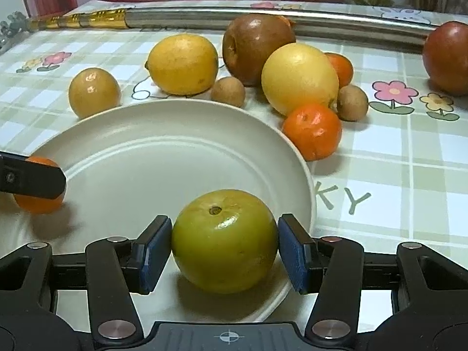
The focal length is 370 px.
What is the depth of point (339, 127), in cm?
23.3
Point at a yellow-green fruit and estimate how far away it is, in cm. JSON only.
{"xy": [223, 235], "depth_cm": 13.1}
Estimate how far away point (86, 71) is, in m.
0.302
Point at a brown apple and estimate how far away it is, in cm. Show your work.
Pixel: (251, 39)
Opposite edges: (229, 72), (277, 15)
Span in the image = sqrt((277 - 229)^2 + (72 - 15)^2) = 75 px
Actual span: about 6.5 cm
Distance from the camera = focal length * actual span / span in the image = 370 * 6.5 / 75 = 32.1 cm
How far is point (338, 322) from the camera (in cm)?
6.0
